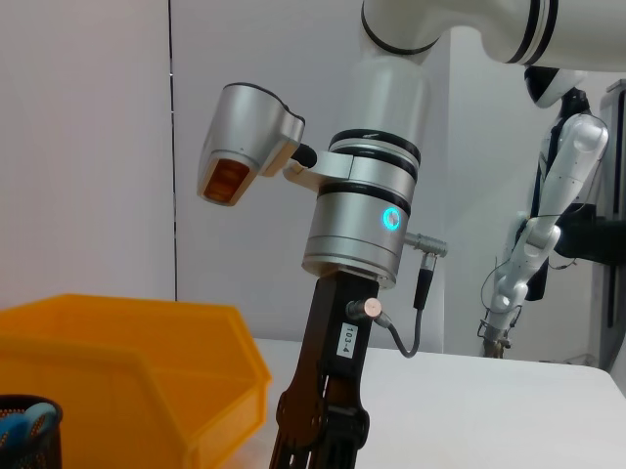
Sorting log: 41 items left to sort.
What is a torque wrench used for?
A torque wrench is used to tighten bolts or nuts to a specific torque.

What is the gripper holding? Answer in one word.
nothing

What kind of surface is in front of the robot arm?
a plain white tabletop

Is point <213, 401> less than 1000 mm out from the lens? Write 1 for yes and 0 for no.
1

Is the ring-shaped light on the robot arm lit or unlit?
lit

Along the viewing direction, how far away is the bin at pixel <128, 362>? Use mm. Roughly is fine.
392

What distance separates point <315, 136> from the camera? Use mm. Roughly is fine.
849

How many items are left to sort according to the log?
There are 41 items left to sort.

